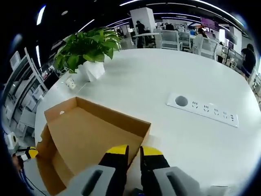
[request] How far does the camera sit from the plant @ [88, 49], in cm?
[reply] 29.4 centimetres
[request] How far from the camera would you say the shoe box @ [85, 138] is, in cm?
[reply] 17.2 centimetres
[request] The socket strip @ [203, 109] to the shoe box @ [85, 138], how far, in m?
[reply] 0.335 metres
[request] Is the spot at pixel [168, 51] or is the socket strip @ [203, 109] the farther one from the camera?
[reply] the spot at pixel [168, 51]
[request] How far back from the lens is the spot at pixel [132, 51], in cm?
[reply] 68.8 centimetres
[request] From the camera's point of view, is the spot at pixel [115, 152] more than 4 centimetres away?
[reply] yes
